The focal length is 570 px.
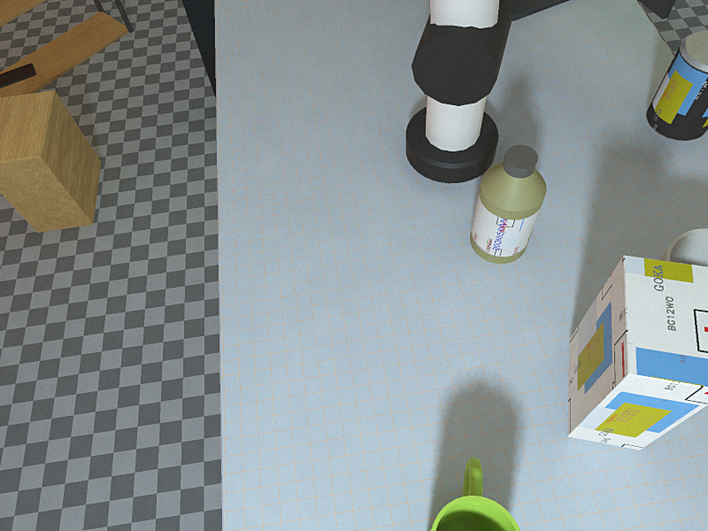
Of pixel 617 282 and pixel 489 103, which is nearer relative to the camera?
pixel 617 282

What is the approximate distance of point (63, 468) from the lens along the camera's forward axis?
4.448ft

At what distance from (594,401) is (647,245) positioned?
253mm

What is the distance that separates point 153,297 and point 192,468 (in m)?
0.497

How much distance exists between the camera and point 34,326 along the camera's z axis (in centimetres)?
156.5

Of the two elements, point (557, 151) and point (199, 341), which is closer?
point (557, 151)

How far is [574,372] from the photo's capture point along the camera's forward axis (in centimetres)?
53.6

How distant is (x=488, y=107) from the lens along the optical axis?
0.756 meters

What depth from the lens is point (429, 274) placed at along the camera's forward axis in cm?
62.7

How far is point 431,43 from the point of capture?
0.541 meters

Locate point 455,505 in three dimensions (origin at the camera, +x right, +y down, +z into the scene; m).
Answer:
(0.076, 0.180, 0.424)

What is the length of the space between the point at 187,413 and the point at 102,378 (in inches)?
10.18

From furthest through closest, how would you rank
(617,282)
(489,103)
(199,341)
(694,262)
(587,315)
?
(199,341), (489,103), (694,262), (587,315), (617,282)

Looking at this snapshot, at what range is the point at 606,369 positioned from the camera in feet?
1.443

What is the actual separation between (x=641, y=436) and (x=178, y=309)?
130.3 cm

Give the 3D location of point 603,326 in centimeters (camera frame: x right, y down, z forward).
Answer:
(20.5, 5.0, 46.7)

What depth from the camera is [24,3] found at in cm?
191.0

